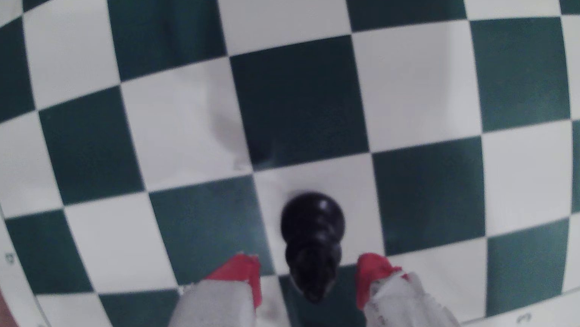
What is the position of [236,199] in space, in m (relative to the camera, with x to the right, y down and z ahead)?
(-0.017, 0.012, 0.152)

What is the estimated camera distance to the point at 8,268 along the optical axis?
16.7 cm

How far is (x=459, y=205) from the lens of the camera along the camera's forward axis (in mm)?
149

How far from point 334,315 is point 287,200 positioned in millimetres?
49

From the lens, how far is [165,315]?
16.8 cm

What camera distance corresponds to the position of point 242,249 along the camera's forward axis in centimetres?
15.7

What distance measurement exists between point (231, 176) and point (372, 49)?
5.9 centimetres

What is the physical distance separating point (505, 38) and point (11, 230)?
202 millimetres

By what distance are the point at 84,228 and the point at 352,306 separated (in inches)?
4.10

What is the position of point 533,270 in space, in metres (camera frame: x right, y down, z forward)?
(0.095, 0.042, 0.157)

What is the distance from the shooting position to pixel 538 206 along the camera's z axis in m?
0.148

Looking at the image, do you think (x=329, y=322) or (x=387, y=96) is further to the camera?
(x=329, y=322)

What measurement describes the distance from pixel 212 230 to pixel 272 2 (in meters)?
0.077

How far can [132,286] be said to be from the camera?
0.165 metres

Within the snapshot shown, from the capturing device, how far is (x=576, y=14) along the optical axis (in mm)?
126

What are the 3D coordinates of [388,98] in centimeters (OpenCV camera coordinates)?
(3.0, -2.0, 14.0)

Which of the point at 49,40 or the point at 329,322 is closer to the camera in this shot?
the point at 49,40

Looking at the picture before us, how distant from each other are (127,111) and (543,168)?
14.4 cm

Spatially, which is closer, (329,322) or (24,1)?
(24,1)

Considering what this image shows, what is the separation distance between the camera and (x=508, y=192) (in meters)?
0.147

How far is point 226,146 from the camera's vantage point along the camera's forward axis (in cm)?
14.6
